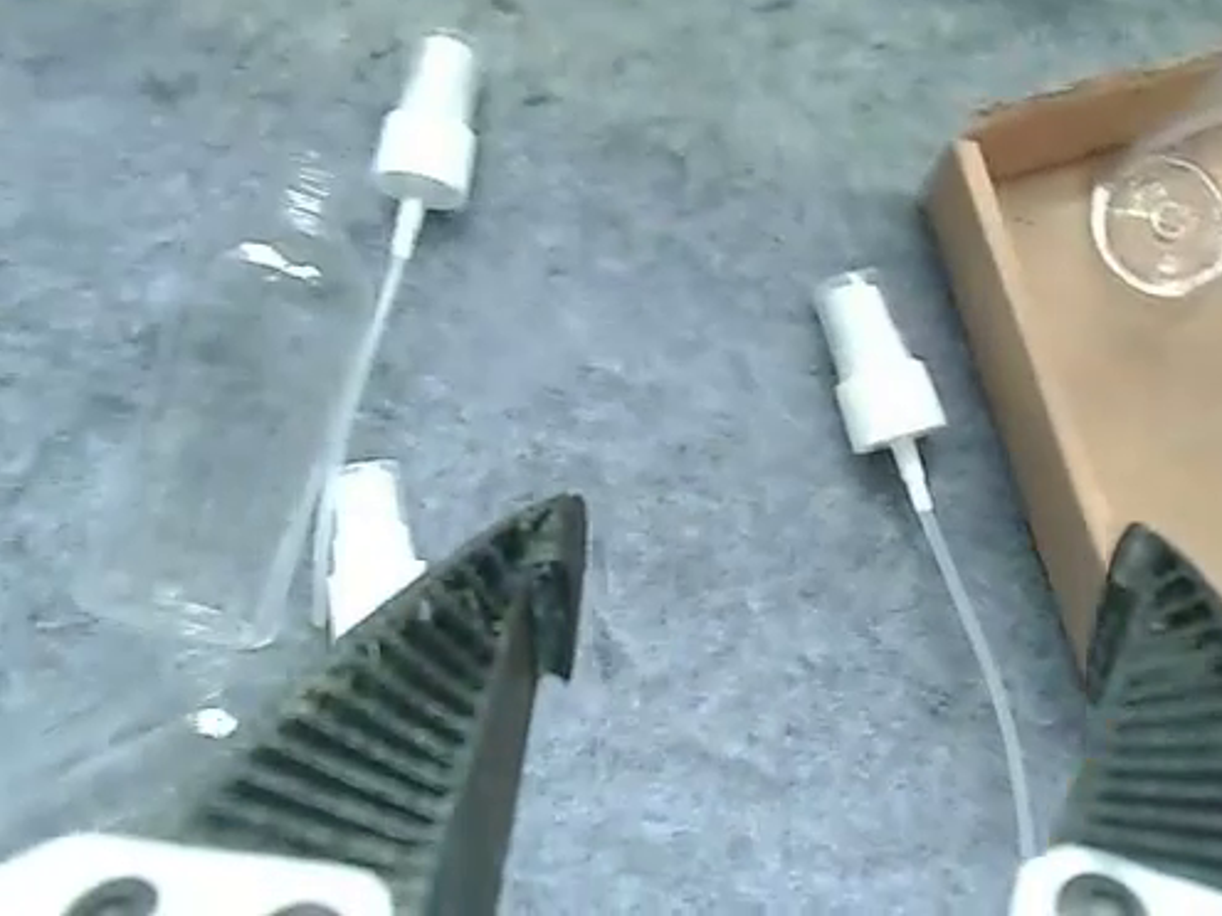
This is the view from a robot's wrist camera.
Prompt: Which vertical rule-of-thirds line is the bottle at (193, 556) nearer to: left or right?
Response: left

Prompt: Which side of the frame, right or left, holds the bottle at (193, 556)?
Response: left

